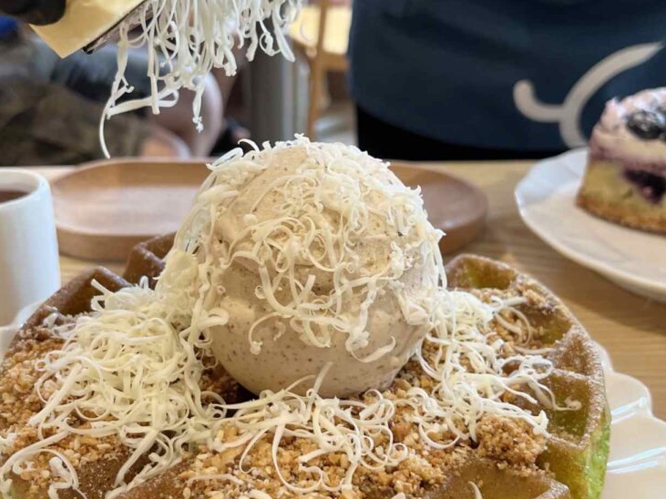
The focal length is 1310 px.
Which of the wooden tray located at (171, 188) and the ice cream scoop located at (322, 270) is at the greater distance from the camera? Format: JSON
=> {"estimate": "wooden tray"}
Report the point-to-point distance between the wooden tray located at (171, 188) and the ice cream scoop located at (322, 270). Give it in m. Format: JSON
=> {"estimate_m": 0.256}
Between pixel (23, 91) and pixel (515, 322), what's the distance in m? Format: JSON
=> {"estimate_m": 0.425}
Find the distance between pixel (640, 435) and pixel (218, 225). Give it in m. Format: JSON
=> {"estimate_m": 0.143}
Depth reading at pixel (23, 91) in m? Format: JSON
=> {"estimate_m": 0.747}
